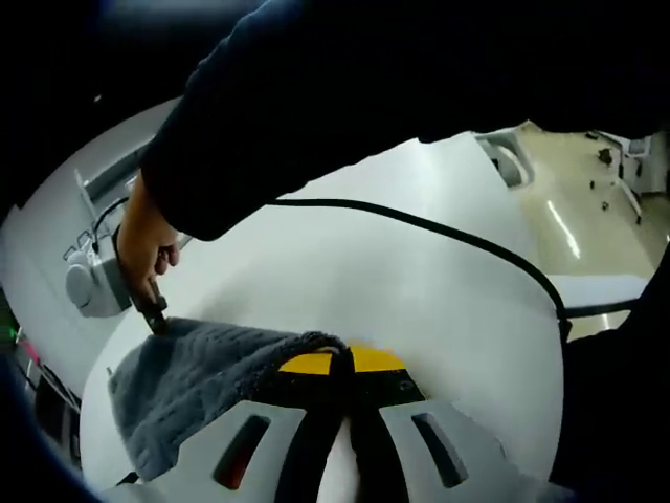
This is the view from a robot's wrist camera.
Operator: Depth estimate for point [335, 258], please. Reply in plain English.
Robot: I'd say 21.8 centimeters.
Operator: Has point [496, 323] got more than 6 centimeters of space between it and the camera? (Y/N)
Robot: Y
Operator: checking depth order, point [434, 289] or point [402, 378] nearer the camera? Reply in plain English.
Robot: Point [402, 378] sits closer.
